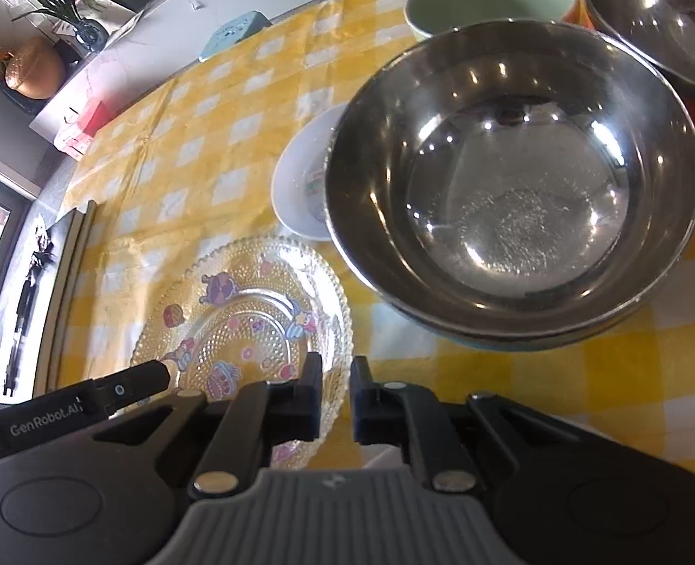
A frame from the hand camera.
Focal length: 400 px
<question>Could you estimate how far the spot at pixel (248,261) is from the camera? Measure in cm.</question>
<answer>Somewhere near 20.7 cm.</answer>
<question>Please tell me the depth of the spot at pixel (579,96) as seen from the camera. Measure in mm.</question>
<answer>I'd estimate 122 mm.</answer>
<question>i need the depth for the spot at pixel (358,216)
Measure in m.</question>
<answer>Looks like 0.133 m.</answer>
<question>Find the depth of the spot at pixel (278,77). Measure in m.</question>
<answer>It's about 0.307 m away.</answer>
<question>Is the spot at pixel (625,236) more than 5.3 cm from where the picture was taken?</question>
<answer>yep</answer>
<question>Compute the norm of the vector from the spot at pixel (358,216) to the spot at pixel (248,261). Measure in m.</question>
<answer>Roughly 0.093 m.</answer>
